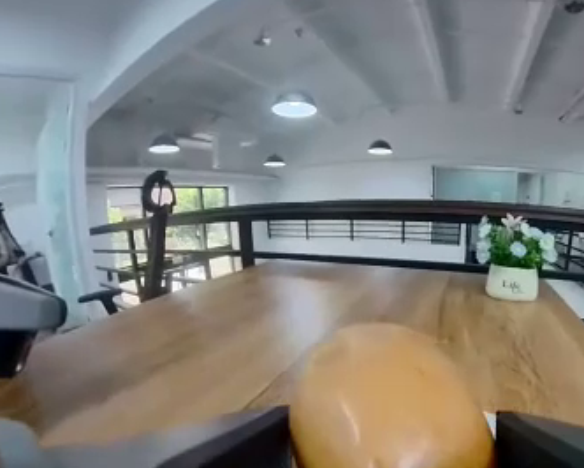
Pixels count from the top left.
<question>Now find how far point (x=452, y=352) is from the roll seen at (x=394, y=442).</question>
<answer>about 33 centimetres</answer>
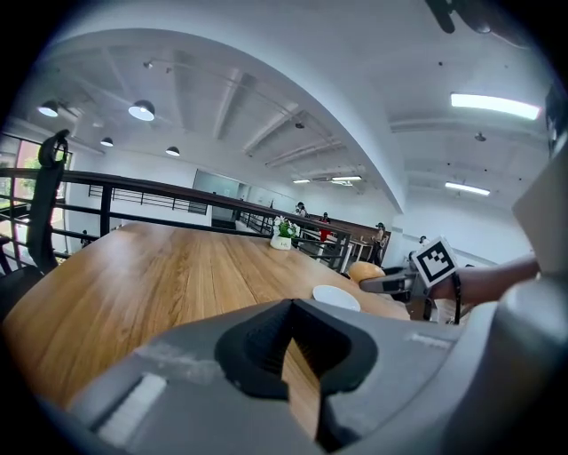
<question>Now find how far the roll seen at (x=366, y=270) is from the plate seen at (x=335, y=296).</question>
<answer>about 18 centimetres</answer>
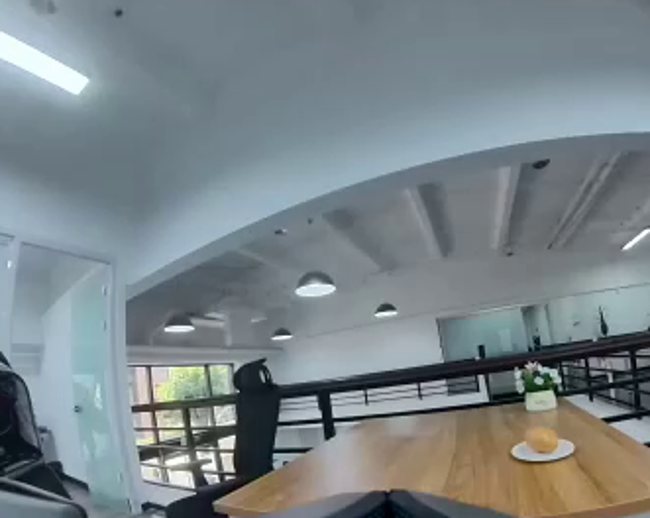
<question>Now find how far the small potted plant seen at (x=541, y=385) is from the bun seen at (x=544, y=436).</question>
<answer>about 49 centimetres</answer>
